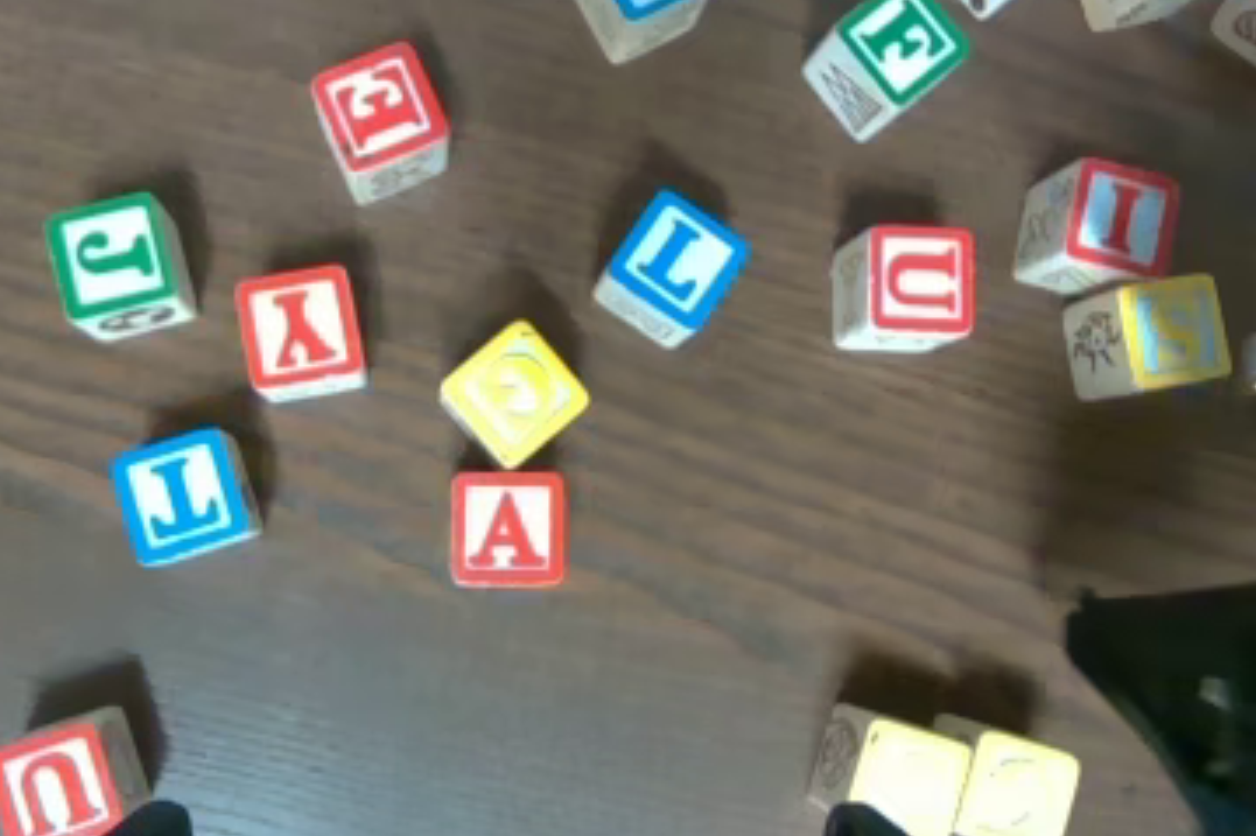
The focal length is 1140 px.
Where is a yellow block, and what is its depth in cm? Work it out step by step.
Position in the image: (512, 397)
Opposite edges: (478, 355), (552, 439)
Size in the image = √((552 - 478)² + (439 - 355)²) = 112 px
Real size ≈ 3.0 cm
Depth = focal length · real size / size in the image = 1140 · 3.0 / 112 = 30.5 cm
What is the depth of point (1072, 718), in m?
0.343
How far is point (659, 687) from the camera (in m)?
0.336
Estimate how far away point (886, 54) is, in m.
0.321
